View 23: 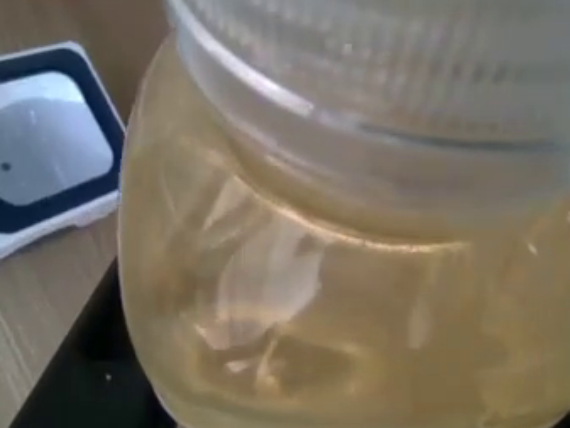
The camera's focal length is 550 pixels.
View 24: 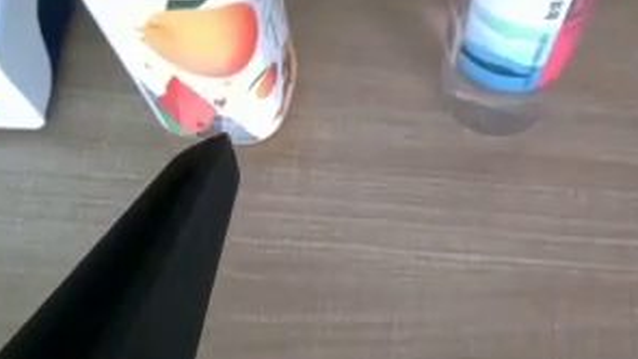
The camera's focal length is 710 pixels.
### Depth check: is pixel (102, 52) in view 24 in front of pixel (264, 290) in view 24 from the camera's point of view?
no

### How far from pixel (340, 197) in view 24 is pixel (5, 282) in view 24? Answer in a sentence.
distance from pixel (5, 282) in view 24 to pixel (340, 197) in view 24 is roughly 149 millimetres

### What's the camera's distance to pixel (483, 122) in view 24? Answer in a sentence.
The camera sees pixel (483, 122) in view 24 at a depth of 324 millimetres.

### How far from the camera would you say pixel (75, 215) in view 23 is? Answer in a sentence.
The distance from the camera to pixel (75, 215) in view 23 is 287 millimetres.

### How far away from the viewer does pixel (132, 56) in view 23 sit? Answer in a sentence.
From the look of it, pixel (132, 56) in view 23 is 426 millimetres from the camera.

